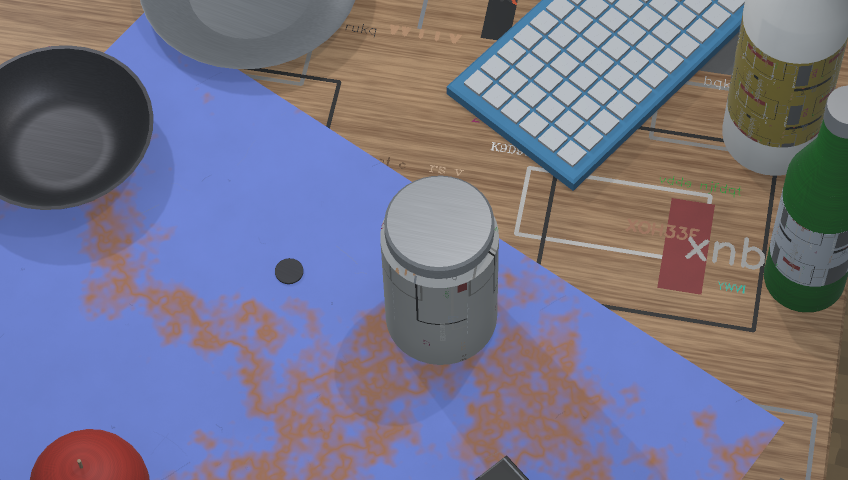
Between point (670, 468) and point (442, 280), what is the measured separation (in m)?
0.219

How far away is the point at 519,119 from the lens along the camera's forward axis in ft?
5.642

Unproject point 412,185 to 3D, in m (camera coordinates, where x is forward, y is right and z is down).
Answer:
(1.546, -0.008, -0.037)

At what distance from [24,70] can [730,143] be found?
21.38 inches

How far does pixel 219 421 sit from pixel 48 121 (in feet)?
0.954

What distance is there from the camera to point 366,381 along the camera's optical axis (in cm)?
163.1

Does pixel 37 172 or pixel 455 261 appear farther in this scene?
pixel 37 172

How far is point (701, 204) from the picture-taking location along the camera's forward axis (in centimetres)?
169.9

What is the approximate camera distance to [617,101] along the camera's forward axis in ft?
5.663

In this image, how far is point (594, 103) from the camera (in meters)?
1.725

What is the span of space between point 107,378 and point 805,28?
0.554 metres

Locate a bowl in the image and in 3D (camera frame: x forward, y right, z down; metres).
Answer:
(69, 126), at (1.739, -0.272, -0.087)

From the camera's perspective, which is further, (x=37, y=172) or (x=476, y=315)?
(x=37, y=172)

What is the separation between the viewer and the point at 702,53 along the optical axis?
1750mm

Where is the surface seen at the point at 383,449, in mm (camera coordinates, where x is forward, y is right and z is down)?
(1604, -29, 148)

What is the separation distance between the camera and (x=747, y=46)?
5.254 ft

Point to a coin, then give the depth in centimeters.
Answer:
[289,271], 167.4 centimeters

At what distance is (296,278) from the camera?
1.671m

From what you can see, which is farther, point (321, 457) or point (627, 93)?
point (627, 93)
